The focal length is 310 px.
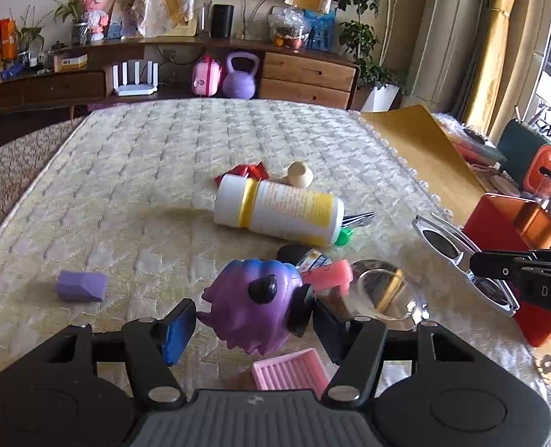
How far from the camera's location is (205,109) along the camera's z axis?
19.46 inches

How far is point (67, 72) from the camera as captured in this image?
1220 mm

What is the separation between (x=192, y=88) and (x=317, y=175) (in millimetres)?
1473

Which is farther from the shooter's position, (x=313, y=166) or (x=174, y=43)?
(x=174, y=43)

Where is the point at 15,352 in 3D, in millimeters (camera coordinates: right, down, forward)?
(-174, 87, 136)

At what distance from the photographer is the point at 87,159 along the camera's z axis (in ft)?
1.070

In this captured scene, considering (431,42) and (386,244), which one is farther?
(431,42)

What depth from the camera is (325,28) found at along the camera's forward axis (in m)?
1.571

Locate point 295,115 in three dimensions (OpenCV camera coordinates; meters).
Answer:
(0.039, -0.198, 0.540)

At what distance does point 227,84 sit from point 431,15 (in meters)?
1.265

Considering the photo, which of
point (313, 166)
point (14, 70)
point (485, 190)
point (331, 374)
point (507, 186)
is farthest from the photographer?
point (14, 70)

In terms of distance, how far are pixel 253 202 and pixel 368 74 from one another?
1558mm

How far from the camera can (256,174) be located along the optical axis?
32.0cm

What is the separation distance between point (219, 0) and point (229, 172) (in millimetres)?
1636

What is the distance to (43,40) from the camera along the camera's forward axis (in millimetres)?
1271

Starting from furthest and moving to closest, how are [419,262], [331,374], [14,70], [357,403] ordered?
[14,70] > [419,262] > [331,374] > [357,403]

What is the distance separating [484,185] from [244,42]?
1.444 metres

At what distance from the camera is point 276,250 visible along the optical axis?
0.262 metres

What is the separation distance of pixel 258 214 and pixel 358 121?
17.28 inches

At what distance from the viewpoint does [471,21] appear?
1176 mm

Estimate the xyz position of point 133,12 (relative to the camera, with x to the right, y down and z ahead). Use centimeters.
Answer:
(-77.7, -121.1, 129.3)

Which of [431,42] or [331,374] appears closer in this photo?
[331,374]

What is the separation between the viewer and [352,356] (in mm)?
76
